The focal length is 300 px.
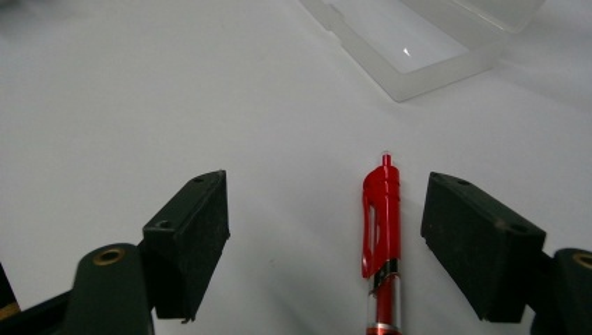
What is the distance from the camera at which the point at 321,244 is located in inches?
5.14

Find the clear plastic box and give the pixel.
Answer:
(419, 49)

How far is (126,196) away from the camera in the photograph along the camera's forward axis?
0.523ft

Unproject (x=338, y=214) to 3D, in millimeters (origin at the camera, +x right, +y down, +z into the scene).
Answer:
(20, 21, 138)

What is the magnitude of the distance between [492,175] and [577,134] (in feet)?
0.168

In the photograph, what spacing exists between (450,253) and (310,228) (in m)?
0.063

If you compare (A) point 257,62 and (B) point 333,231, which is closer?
(B) point 333,231

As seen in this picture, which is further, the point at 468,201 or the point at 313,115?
the point at 313,115

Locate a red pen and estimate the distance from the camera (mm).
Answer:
(380, 233), 124 mm

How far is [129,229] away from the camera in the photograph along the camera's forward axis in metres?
0.147

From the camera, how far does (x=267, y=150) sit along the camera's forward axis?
16.7cm

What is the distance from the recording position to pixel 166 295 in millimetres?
68

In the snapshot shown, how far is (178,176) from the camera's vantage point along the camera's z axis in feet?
0.535

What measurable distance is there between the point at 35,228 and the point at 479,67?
0.862 ft

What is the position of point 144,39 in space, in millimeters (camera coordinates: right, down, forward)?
(-129, -109, 257)

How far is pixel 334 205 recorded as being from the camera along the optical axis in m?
0.141

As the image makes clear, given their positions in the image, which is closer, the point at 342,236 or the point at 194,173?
the point at 342,236

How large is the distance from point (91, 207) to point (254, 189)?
87 millimetres

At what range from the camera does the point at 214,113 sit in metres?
0.190
